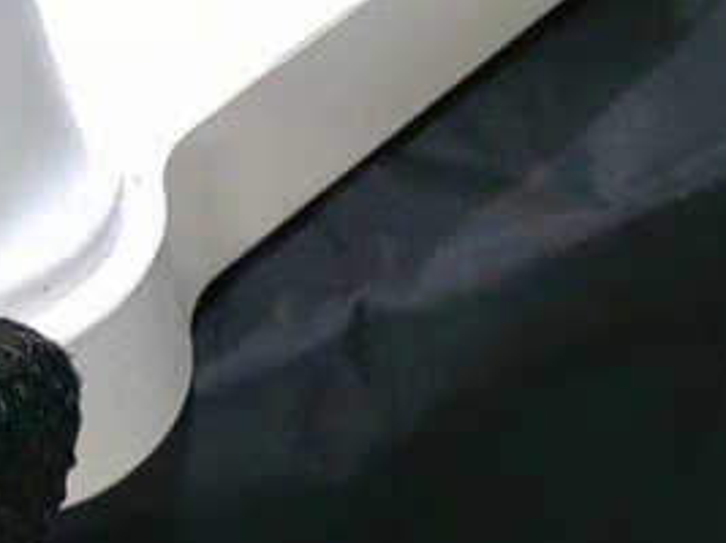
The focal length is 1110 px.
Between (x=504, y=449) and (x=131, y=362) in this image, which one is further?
(x=504, y=449)

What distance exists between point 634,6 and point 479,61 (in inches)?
1.63

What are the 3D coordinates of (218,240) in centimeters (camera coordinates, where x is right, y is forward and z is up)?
(-2.8, 20.4, 0.6)

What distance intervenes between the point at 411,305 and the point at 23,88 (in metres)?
0.078

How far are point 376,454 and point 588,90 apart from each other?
90 millimetres

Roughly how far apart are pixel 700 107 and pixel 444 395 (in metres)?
0.081

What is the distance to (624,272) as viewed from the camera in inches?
7.95

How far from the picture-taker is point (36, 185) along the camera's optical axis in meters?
0.159

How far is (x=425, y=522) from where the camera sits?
0.702 feet

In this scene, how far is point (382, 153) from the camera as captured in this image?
0.733 ft

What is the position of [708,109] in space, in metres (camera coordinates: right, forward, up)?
(0.069, 0.221, 0.033)

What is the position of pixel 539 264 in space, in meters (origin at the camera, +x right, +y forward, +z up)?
(0.031, 0.199, 0.002)

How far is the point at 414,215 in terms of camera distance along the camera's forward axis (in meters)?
0.208

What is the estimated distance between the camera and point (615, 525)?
23.6cm

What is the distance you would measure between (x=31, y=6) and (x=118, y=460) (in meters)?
0.076

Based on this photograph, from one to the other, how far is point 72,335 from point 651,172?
0.375 feet

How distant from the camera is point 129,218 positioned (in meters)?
0.175

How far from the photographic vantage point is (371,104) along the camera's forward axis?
8.71 inches

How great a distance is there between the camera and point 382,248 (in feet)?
0.664
